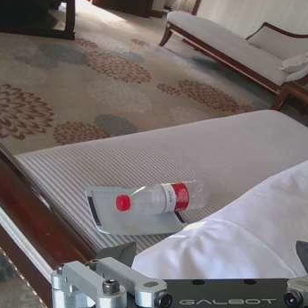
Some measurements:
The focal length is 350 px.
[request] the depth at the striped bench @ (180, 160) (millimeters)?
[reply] I'd estimate 998 millimeters.
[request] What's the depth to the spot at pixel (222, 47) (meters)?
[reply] Close to 3.324 meters.
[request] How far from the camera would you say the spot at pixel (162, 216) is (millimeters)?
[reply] That's 739 millimeters.
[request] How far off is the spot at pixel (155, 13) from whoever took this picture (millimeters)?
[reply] Around 5040 millimeters.
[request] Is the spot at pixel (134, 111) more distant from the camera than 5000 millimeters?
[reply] no
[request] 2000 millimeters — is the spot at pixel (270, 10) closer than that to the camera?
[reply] no
